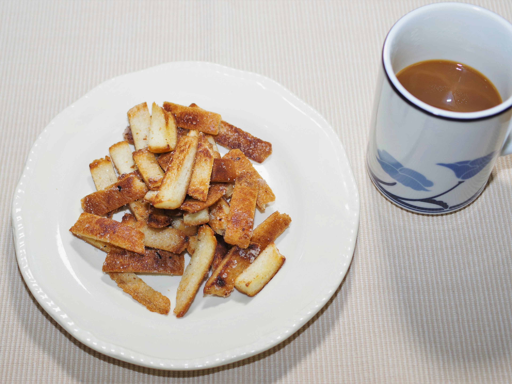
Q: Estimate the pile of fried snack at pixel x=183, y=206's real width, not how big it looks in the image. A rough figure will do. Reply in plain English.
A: 16 cm or so.
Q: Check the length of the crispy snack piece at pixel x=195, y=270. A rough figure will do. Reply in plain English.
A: I make the crispy snack piece at pixel x=195, y=270 about 7 cm.
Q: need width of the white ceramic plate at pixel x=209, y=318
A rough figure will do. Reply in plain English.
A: Something like 26 cm.
